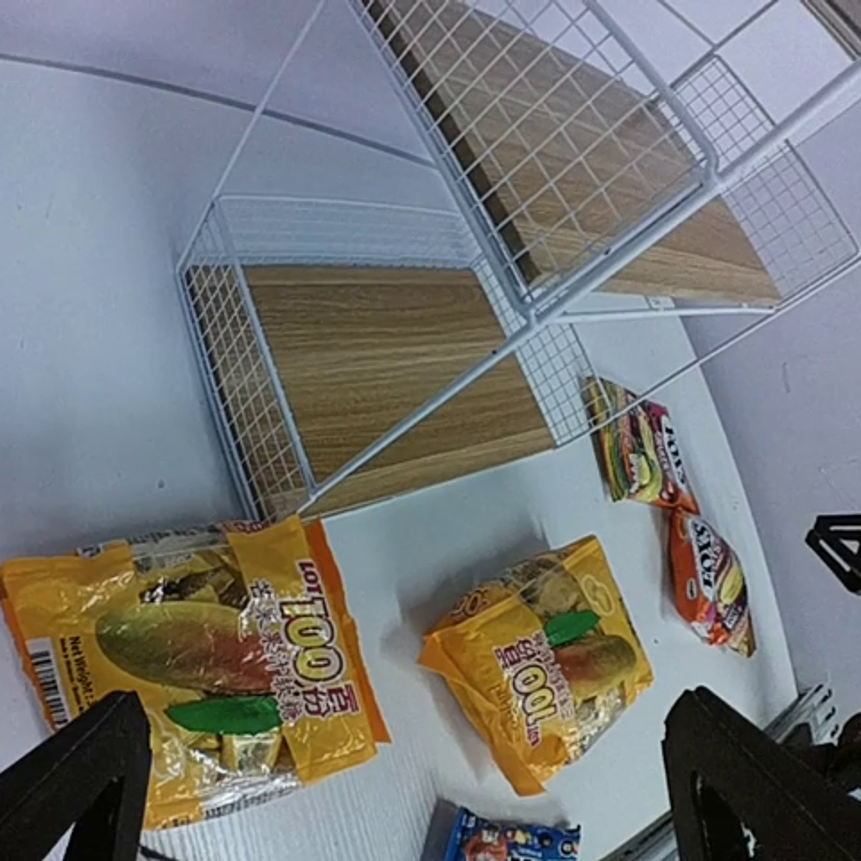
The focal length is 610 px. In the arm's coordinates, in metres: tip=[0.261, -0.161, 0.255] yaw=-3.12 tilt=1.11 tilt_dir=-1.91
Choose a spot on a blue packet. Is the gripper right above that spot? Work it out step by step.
Blue packet: at (481, 838)
Going straight down, the gripper lands at: (128, 725)
Error right in the image ≈ 0.221 m
Error up in the image ≈ -0.062 m
Image right, in the arm's axes = (cos(yaw), sin(yaw)) = (cos(-3.12), sin(-3.12)) = (-1.000, -0.022)
Image up, in the arm's axes = (-sin(yaw), cos(yaw)) = (0.022, -1.000)
Move = error right × image right + error up × image up = 0.221 × (-1.000, -0.022) + (-0.062) × (0.022, -1.000) = (-0.222, 0.057) m
Goal = tip + move = (0.261, -0.161) + (-0.222, 0.057) = (0.039, -0.104) m
Distance to move = √((-0.222)² + 0.057²) = 0.229 m
Lined up (within 0.02 m)? 0.229 ≥ 0.02, so no
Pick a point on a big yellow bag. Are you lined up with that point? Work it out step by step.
Big yellow bag: at (540, 655)
Going straight down, the gripper lands at: (128, 725)
Error right in the image ≈ 0.231 m
Error up in the image ≈ 0.059 m
Image right, in the arm's axes = (cos(yaw), sin(yaw)) = (cos(-3.12), sin(-3.12)) = (-1.000, -0.022)
Image up, in the arm's axes = (-sin(yaw), cos(yaw)) = (0.022, -1.000)
Move = error right × image right + error up × image up = 0.231 × (-1.000, -0.022) + 0.059 × (0.022, -1.000) = (-0.230, -0.064) m
Goal = tip + move = (0.261, -0.161) + (-0.230, -0.064) = (0.031, -0.225) m
Distance to move = √((-0.230)² + (-0.064)²) = 0.239 m
Lined up (within 0.02 m)? 0.239 ≥ 0.02, so no
